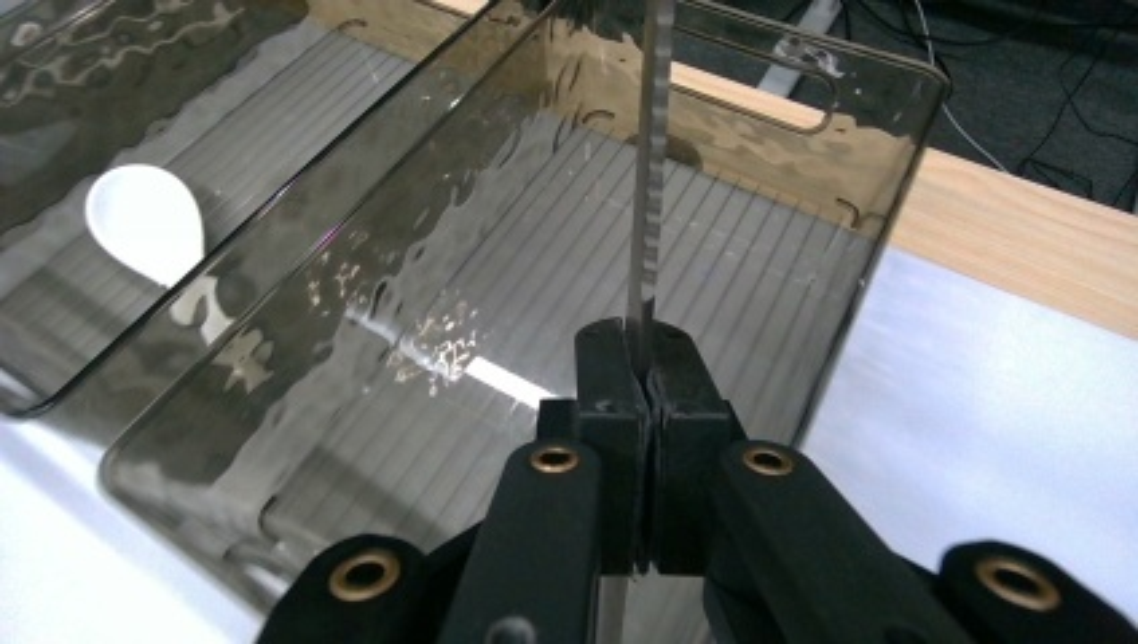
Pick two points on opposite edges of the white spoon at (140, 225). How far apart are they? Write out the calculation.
Actual span ≈ 4.4 cm
Edges: (111, 255), (184, 183)
Span in pixels = √((184 - 111)² + (255 - 183)²) = 103 px
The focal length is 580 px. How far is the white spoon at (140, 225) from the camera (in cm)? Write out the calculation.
Distance from the camera = focal length × actual span / span in pixels = 580 × 4.4 / 103 = 24.8 cm
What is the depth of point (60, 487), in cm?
22.3
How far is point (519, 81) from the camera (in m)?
0.248
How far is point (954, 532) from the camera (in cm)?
20.4
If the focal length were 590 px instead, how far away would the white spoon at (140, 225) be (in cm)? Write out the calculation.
Distance from the camera = focal length × actual span / span in pixels = 590 × 4.4 / 103 = 25.2 cm
